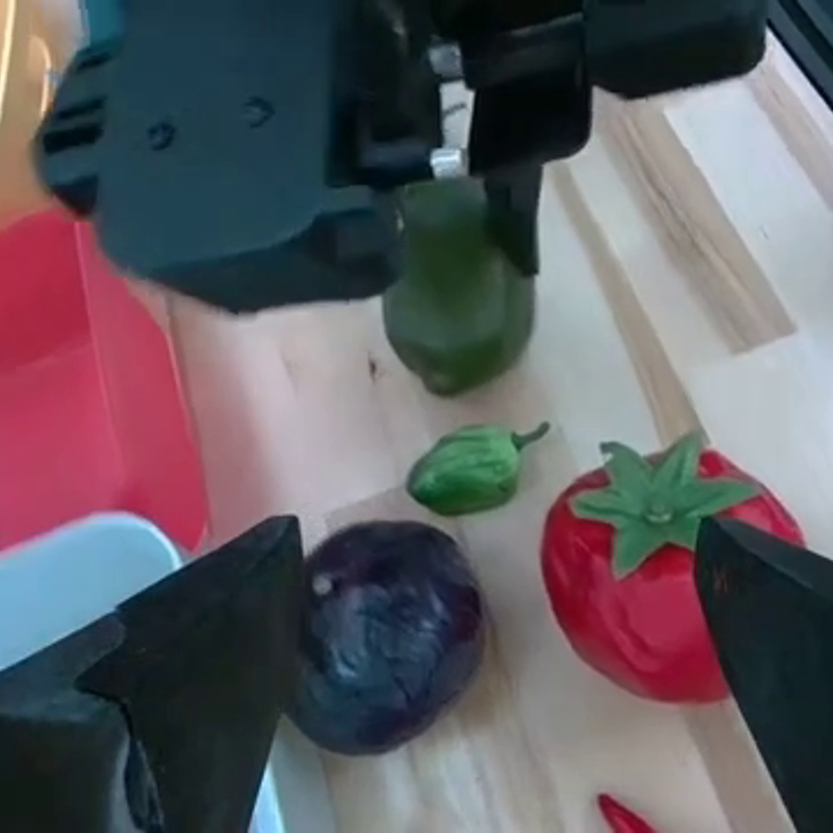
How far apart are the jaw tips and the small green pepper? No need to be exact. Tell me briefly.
My estimate: 13 cm.
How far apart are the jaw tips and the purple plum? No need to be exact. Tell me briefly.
My estimate: 9 cm.
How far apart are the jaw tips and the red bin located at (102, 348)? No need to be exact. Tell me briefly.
My estimate: 17 cm.
